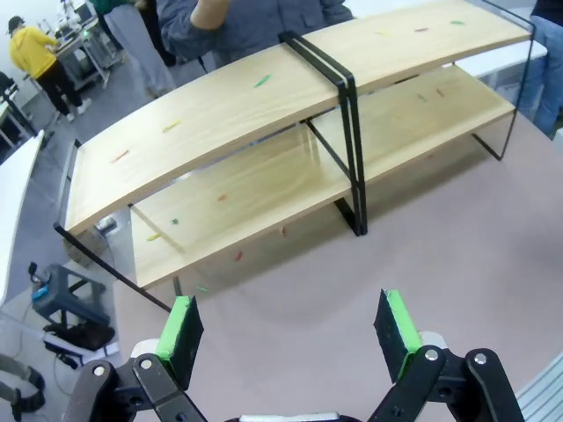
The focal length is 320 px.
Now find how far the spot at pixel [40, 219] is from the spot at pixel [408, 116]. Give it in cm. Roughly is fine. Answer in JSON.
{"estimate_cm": 315}

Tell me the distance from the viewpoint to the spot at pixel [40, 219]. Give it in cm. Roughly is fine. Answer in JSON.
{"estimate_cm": 242}

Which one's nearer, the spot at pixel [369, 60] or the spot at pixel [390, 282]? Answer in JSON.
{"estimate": "spot at pixel [369, 60]"}

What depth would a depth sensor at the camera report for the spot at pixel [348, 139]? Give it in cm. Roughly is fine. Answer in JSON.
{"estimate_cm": 42}

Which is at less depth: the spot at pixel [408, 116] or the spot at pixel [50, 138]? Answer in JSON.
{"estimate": "spot at pixel [408, 116]"}

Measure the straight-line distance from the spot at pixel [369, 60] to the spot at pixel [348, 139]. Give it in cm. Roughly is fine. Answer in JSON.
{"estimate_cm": 12}

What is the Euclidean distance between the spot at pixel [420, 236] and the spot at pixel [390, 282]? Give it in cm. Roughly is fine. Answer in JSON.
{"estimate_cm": 12}

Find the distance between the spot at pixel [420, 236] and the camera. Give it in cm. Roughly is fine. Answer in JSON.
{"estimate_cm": 59}

